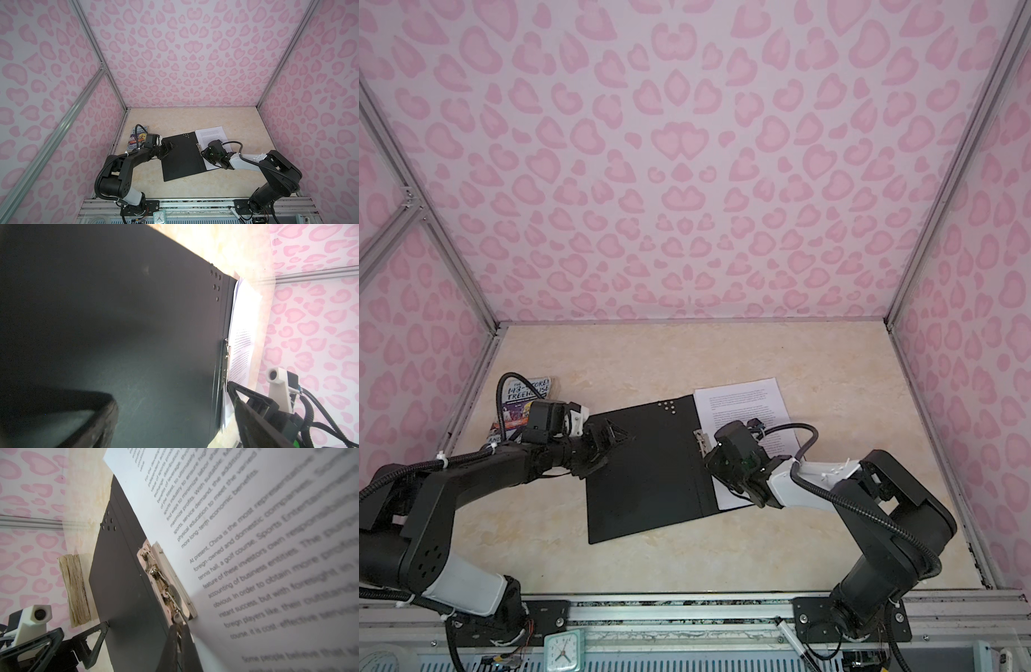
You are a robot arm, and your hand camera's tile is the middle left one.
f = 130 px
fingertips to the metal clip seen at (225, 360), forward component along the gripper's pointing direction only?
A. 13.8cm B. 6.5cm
A. 13.8cm
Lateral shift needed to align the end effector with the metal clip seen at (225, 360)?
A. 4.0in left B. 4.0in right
B. 4.0in right
